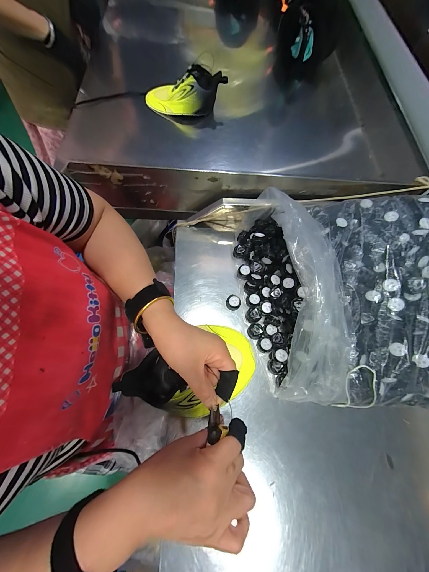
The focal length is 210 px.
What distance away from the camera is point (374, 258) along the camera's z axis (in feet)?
1.081

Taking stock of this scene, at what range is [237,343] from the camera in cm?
38.3

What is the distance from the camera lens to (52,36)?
557 millimetres

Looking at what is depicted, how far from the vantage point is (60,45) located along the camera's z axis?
59.8cm

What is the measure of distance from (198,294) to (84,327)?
0.220 meters

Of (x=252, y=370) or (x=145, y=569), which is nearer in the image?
(x=252, y=370)

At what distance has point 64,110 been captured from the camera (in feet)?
2.371

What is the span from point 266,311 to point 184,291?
0.526 feet

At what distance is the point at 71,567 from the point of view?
0.562 feet

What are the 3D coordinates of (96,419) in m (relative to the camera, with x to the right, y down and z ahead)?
(-0.154, 0.174, 0.275)

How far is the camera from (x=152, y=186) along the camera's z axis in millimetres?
400

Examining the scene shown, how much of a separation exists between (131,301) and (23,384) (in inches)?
5.18

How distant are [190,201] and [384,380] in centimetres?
46.0

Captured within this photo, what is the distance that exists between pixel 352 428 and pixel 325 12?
3.707 ft

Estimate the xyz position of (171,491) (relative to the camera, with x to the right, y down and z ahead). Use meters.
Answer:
(-0.040, 0.189, 0.193)

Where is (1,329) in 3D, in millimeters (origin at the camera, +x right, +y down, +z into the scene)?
(-161, 33, 159)

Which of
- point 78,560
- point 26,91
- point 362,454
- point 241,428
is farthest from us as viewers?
point 26,91

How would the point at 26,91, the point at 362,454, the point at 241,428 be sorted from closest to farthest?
the point at 241,428
the point at 362,454
the point at 26,91

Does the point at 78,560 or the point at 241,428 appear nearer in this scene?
the point at 78,560

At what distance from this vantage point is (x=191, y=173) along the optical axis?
37.9 centimetres

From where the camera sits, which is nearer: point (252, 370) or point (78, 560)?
point (78, 560)

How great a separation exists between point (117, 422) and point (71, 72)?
3.105 ft

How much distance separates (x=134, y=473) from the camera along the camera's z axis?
207 mm
